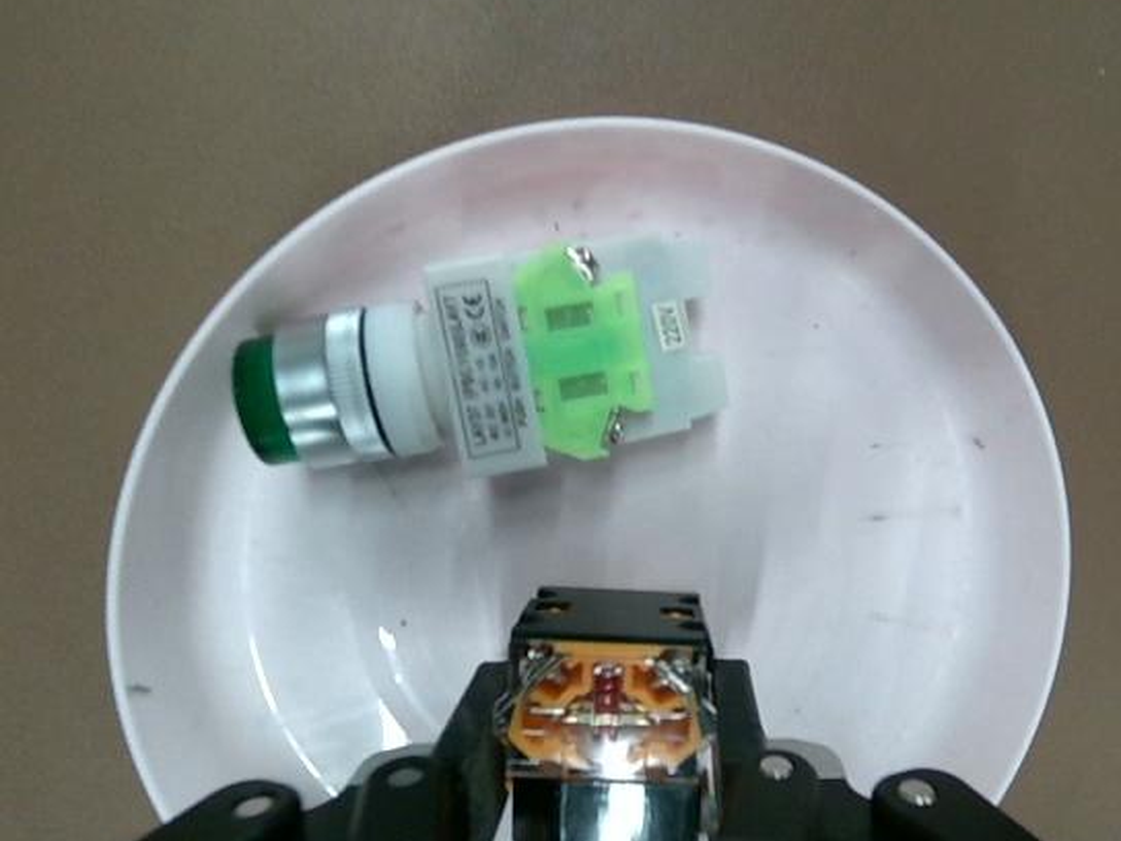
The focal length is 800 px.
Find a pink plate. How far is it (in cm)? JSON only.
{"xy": [905, 520], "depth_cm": 17.8}
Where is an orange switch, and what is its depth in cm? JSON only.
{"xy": [610, 708], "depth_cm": 13.0}
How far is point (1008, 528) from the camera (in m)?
0.175
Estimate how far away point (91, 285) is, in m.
0.148
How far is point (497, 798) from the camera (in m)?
0.140
